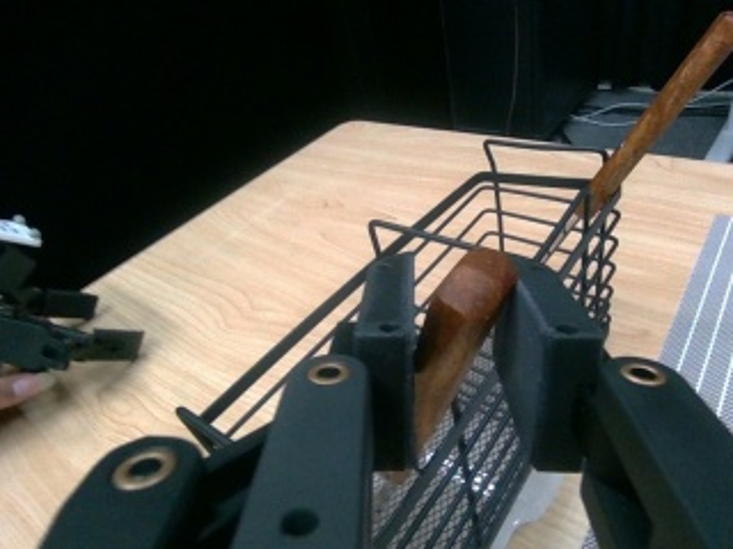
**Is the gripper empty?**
No, it is not.

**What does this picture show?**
The picture shows a dark gripper grasping a reddish-brown wooden piece at a black wire basket on a light wooden table.

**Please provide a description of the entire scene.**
A dark gripper holds a reddish-brown wooden piece over a black wire basket on a light wood-grain table, and another brown wooden stick leans out of the far end of the basket. A grey striped mat lies at the right, while part of another dark mechanical device and a fingertip appear at the left. The background is mostly dark, with some pale cables visible at the upper right.

**The short reddish-brown wooden handle seen at (461, 328) from the long brown wooden stick seen at (663, 108), distance (centimetres)?**
17.2

**Looking at this photo, would you say the short reddish-brown wooden handle seen at (461, 328) is nearer to the camera than point (653, 44)? Reply YES or NO.**
YES

